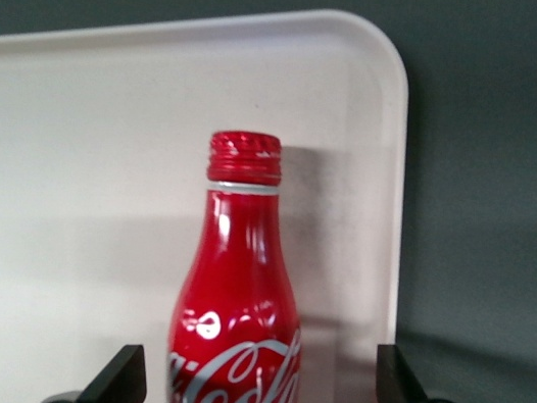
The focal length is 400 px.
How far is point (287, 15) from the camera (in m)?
0.175
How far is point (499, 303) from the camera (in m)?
0.163
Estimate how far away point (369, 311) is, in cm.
17.3
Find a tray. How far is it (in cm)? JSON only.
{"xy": [83, 129], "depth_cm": 20.6}
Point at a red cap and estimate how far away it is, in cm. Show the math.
Location: (246, 157)
Endpoints: (211, 154), (280, 160)
Size in the image = √((280 - 211)² + (160 - 154)²) = 69 px
Real size ≈ 2.6 cm
Distance from the camera = focal length × real size / size in the image = 400 × 2.6 / 69 = 15.1 cm
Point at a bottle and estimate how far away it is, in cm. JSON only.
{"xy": [234, 343], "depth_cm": 13.3}
